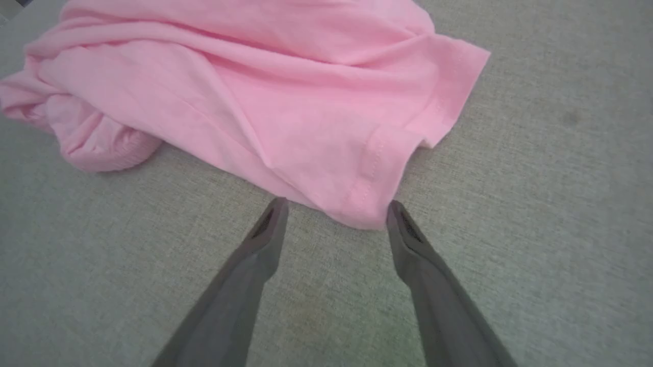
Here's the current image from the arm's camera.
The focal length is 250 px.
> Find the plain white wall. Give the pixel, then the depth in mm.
This photo doesn't show any plain white wall.
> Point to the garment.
(x=306, y=102)
